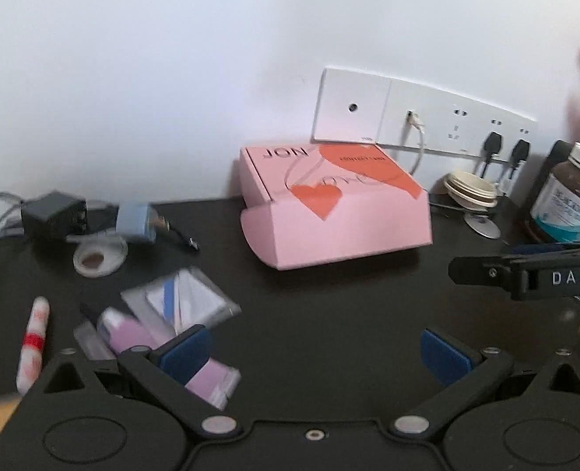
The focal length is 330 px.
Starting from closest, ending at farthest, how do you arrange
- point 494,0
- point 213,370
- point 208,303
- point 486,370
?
point 486,370, point 213,370, point 208,303, point 494,0

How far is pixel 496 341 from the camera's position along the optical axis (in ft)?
0.827

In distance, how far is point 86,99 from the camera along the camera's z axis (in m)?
0.282

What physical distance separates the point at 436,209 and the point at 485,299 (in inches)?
6.57

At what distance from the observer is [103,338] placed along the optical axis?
0.197 meters

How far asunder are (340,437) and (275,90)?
34.9cm

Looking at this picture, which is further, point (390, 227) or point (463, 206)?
point (463, 206)

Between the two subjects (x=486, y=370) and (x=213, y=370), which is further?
(x=213, y=370)

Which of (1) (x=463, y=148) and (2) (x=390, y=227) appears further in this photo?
(1) (x=463, y=148)

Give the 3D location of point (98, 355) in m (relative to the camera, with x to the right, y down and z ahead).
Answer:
(-0.131, 0.079, 0.184)

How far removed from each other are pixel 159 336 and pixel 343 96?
0.314m

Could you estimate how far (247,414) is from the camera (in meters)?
0.187

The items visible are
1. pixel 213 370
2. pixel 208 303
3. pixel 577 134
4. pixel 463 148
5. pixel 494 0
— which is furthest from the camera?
pixel 577 134

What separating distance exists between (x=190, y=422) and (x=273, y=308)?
0.204 meters

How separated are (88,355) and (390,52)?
1.384 ft

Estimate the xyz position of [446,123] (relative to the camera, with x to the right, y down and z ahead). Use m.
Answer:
(0.215, -0.160, 0.406)

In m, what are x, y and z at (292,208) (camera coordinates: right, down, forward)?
(0.002, -0.023, 0.277)

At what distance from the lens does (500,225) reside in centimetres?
42.4

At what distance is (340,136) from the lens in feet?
1.270

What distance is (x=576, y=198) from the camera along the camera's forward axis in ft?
1.043

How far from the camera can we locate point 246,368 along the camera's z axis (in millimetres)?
215

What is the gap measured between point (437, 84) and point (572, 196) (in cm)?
24.3

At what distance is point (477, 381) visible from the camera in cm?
6.8
